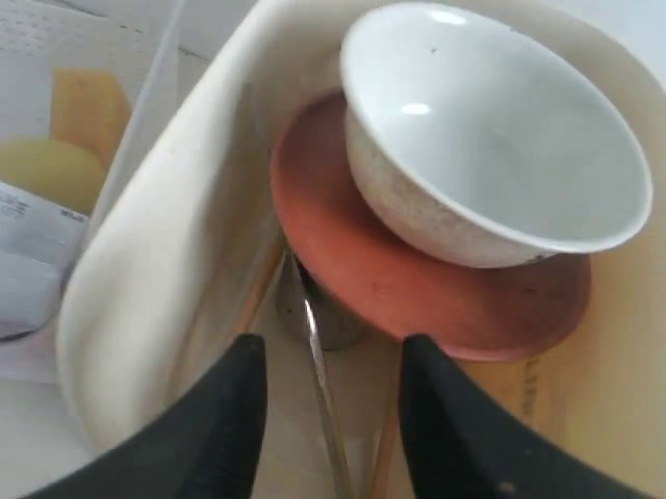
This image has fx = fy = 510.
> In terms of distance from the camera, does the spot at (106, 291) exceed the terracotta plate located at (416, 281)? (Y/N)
N
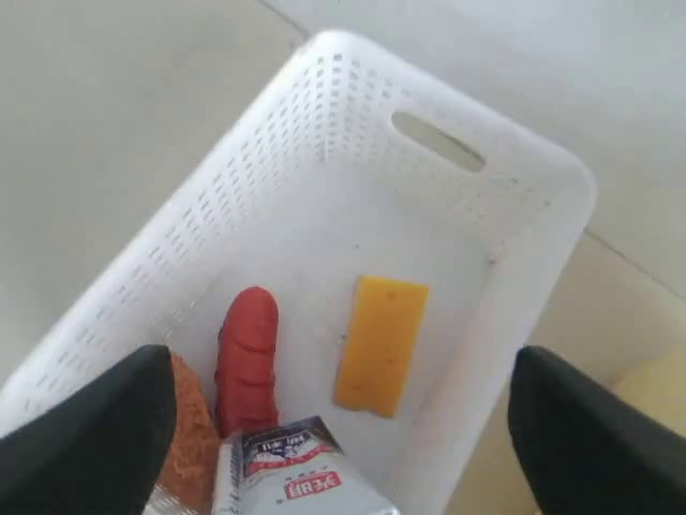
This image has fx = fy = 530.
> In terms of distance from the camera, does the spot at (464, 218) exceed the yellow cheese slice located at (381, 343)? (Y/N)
Y
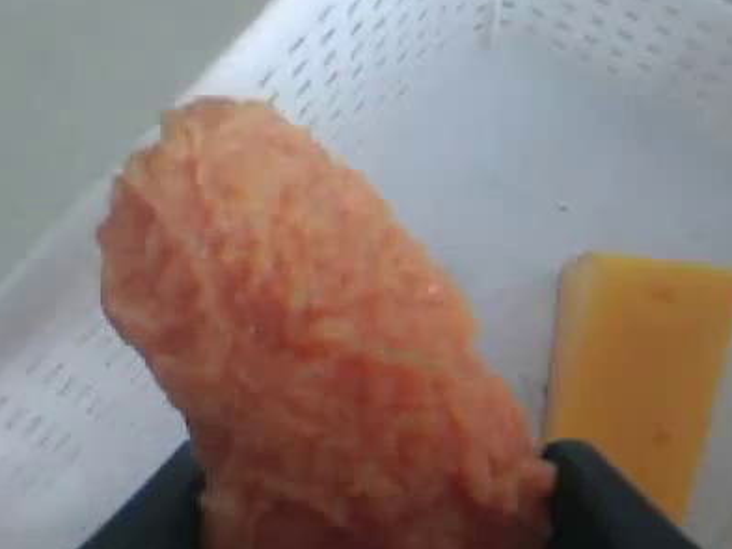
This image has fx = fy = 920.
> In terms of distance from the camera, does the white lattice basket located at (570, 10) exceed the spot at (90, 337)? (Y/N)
Y
